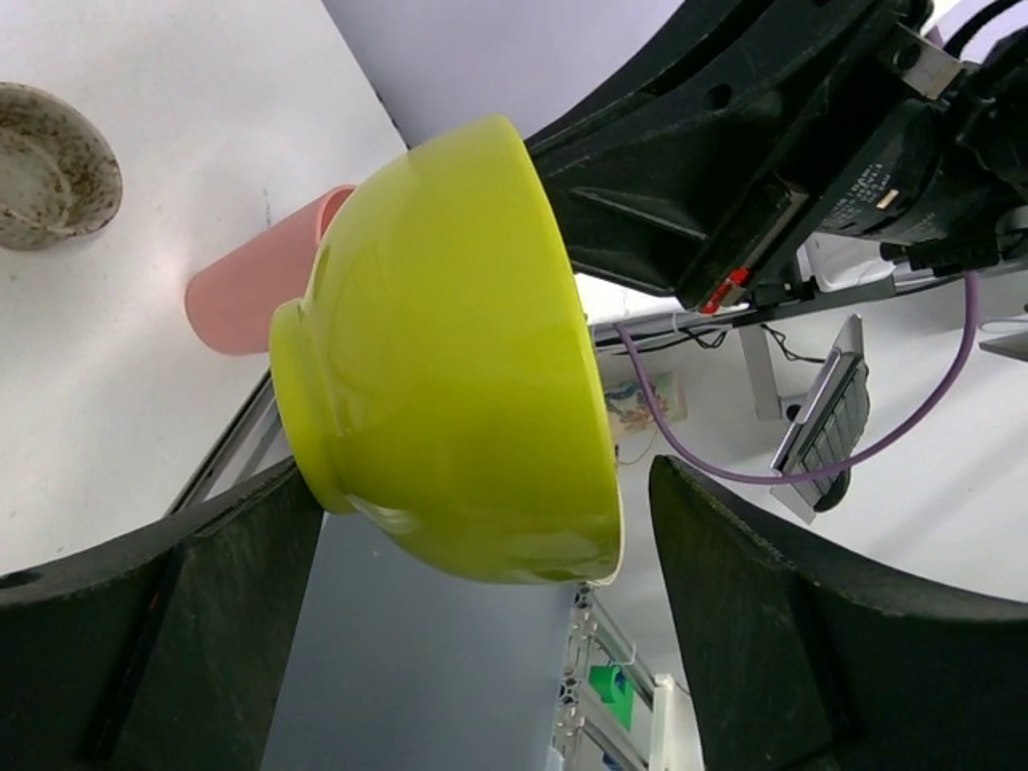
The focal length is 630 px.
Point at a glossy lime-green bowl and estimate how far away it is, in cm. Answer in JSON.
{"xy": [440, 394], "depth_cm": 10.4}
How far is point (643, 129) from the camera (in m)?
0.169
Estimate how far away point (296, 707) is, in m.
0.410
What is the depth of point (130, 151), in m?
0.377
